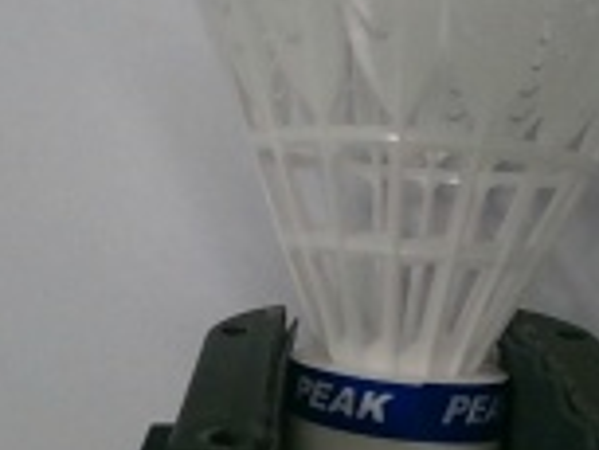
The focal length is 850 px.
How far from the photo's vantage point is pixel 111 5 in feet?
0.480

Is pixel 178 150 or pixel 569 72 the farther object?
pixel 178 150

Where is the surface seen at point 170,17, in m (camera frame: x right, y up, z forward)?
(-0.021, 0.033, 0.142)

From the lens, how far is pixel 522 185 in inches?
2.86

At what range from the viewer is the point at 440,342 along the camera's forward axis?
0.248 feet

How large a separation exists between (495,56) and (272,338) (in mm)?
38

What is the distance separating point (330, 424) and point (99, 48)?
0.293 ft

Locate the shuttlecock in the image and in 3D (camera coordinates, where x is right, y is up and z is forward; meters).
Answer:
[452, 138], at (0.012, 0.007, 0.070)

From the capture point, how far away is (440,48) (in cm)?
6.9

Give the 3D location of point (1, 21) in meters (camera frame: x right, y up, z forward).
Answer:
(-0.051, 0.035, 0.152)

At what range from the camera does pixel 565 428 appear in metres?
0.072

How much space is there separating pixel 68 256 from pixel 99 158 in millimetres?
17

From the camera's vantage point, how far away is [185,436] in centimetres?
7.2

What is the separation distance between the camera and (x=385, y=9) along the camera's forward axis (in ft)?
0.226

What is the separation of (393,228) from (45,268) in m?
0.081

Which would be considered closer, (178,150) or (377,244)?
(377,244)

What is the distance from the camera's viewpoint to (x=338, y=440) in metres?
0.078

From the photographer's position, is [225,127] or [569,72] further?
[225,127]
